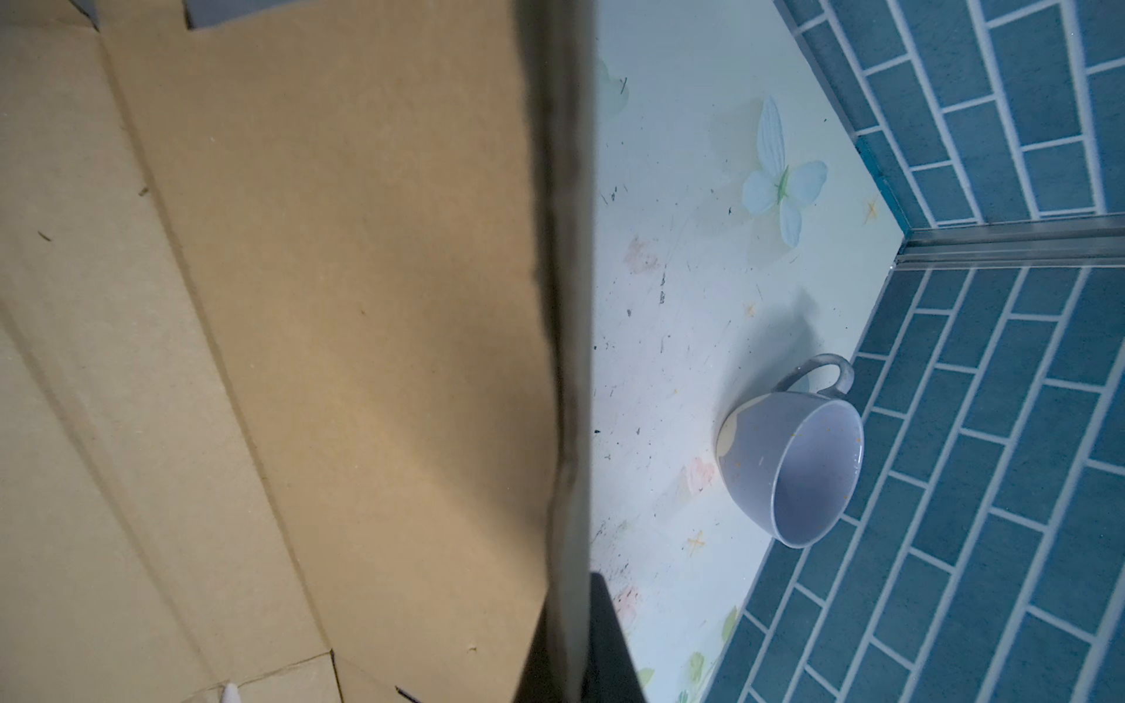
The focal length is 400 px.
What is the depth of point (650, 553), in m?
0.357
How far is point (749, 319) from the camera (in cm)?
36.4
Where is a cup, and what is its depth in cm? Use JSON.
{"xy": [791, 437], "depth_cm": 29.2}
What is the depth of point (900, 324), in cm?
49.9
